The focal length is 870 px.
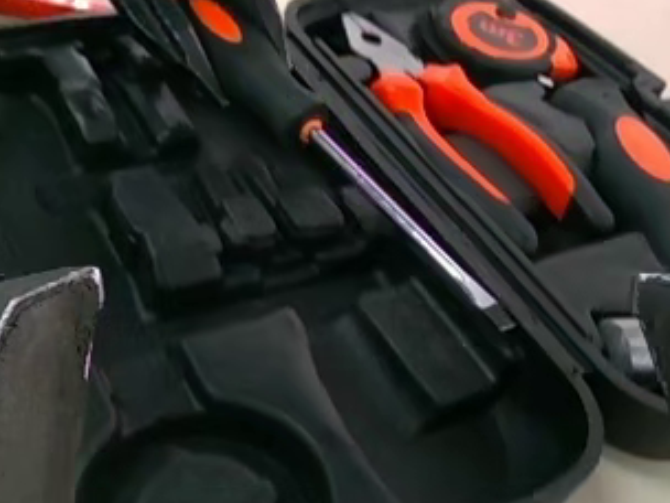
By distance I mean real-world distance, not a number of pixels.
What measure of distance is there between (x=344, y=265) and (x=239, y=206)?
3.9 cm

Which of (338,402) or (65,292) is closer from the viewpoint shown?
(65,292)

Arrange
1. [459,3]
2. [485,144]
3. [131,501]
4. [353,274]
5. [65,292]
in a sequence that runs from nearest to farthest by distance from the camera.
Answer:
[65,292], [131,501], [353,274], [485,144], [459,3]

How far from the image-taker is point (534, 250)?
0.956 feet

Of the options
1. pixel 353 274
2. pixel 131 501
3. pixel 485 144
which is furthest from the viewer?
pixel 485 144

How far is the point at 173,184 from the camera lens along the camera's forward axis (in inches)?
11.28

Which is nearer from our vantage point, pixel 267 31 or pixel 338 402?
pixel 338 402

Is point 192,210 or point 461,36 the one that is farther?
point 461,36

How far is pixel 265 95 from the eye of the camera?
0.996 feet

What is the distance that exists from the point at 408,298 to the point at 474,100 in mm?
104

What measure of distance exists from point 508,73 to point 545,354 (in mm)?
170

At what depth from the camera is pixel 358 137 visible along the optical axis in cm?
30.5

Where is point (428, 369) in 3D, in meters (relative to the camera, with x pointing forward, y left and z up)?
(0.244, -0.026, -0.033)

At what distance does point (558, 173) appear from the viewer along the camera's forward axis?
315 mm

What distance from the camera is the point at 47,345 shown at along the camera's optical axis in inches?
3.27

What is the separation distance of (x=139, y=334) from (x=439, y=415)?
8.6cm

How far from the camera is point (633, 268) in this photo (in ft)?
0.947

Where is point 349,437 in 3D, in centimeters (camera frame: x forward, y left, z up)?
(21.3, -0.3, -4.6)

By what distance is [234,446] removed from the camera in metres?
0.213

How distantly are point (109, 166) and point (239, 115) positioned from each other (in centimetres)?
5.1

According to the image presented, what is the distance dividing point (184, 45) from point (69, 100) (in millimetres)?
45

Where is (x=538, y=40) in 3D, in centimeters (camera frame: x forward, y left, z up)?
(39.7, -9.2, 9.5)

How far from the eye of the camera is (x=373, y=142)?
0.307 meters
